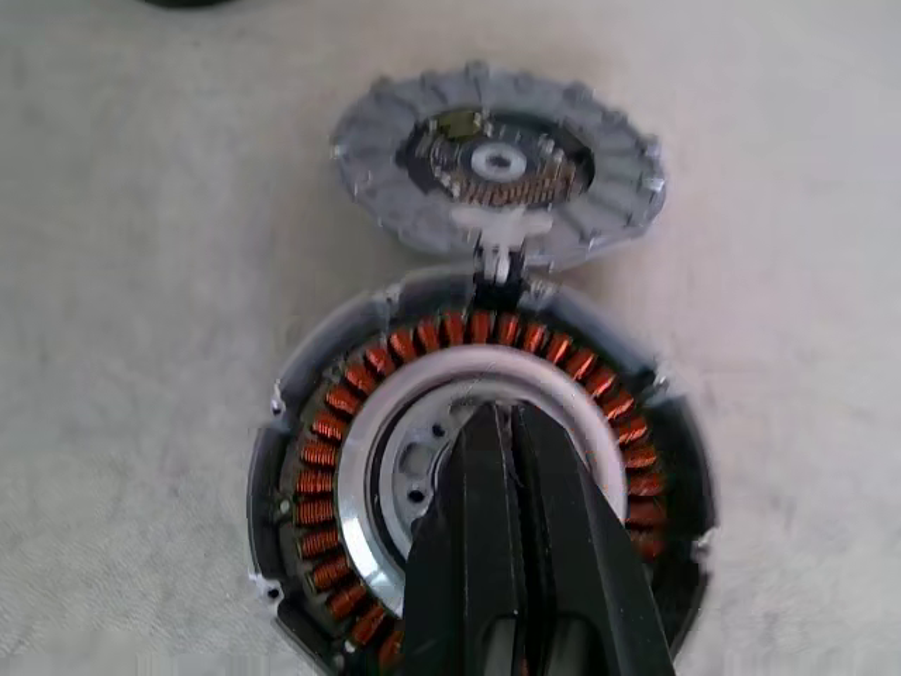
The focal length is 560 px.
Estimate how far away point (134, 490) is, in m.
0.13
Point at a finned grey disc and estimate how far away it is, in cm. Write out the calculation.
Pixel: (486, 137)
Edges: (333, 143), (664, 183)
Apparent size = √((664 − 333)² + (183 − 143)²) = 333 px
True size ≈ 8.8 cm
Distance = focal length × true size / apparent size = 560 × 8.8 / 333 = 14.8 cm
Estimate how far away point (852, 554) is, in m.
0.14
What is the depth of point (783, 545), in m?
0.14
